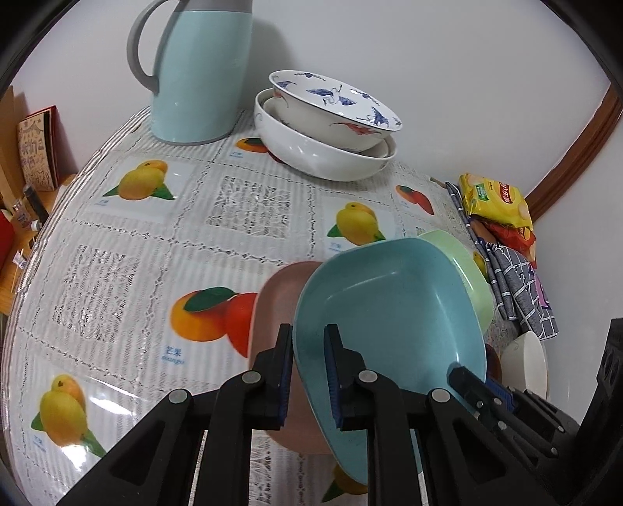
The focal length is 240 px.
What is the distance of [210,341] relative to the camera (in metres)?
0.156

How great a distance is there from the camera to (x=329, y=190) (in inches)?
11.05

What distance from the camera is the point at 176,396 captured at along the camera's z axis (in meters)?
0.064

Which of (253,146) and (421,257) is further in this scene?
(253,146)

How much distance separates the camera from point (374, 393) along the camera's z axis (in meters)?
0.069

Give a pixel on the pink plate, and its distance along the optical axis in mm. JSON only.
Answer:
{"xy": [273, 300], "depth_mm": 166}

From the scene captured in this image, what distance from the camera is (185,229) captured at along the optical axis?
19.1 centimetres

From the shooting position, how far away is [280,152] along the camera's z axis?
238 mm

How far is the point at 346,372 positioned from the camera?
0.270ft

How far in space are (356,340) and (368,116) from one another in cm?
31.8

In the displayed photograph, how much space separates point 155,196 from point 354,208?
219 millimetres

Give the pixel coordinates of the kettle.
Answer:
(199, 70)

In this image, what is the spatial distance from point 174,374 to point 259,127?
0.828 feet

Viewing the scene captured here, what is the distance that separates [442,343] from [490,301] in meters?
0.167

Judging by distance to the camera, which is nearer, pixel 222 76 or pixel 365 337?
pixel 365 337

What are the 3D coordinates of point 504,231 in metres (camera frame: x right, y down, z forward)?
(0.431, -0.088, 0.390)

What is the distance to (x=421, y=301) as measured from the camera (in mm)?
171

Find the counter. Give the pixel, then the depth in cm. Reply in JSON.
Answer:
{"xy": [129, 249], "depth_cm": 16.2}

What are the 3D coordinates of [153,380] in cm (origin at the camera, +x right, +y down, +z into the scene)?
(-10.6, 7.5, 12.7)

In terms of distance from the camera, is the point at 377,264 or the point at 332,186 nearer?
the point at 377,264
